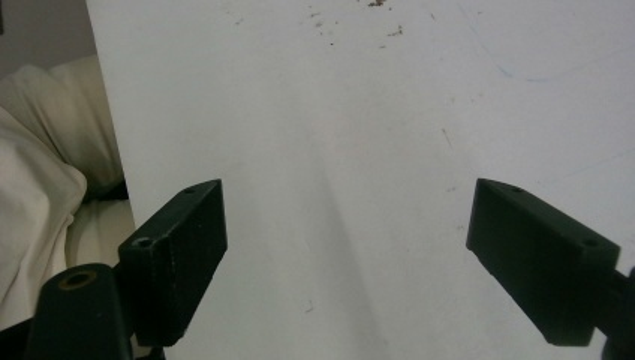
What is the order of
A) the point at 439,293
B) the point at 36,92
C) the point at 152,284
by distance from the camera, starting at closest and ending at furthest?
1. the point at 152,284
2. the point at 439,293
3. the point at 36,92

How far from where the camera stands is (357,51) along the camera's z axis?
261 mm

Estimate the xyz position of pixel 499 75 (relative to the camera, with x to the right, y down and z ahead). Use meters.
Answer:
(0.142, -0.081, 0.251)

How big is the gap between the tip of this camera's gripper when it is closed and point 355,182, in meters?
0.123

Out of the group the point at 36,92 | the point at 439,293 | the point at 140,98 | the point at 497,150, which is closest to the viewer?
the point at 439,293

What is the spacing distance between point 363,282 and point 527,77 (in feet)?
0.660

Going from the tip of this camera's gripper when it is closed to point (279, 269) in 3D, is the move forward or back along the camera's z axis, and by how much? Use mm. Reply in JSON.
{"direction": "forward", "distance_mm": 108}

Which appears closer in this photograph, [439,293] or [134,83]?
[439,293]

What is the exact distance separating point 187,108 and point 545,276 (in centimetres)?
24.9

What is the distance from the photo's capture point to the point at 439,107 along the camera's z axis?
0.246 meters

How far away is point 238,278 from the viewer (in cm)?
22.0

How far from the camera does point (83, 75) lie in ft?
1.331

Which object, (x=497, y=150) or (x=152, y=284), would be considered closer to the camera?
(x=152, y=284)

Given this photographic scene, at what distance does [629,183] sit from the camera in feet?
0.740

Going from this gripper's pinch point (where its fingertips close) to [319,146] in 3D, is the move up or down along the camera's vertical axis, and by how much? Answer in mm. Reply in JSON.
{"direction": "up", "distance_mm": 34}

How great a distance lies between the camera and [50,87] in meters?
0.394

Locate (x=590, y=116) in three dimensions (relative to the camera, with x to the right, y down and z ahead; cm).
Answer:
(20.4, -4.8, 23.9)

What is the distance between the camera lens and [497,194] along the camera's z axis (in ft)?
0.289

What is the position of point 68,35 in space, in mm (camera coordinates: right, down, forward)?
(-813, -477, 1057)

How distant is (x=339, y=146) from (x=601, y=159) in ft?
0.615

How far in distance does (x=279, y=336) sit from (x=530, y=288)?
0.169 metres

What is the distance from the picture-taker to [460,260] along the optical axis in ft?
0.712

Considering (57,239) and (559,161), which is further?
(57,239)

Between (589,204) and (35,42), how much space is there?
1466 mm

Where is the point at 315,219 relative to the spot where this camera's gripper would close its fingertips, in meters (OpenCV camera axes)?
(-0.010, 0.019, 0.115)

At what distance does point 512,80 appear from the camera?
24.9cm

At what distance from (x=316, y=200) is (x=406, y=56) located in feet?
0.447
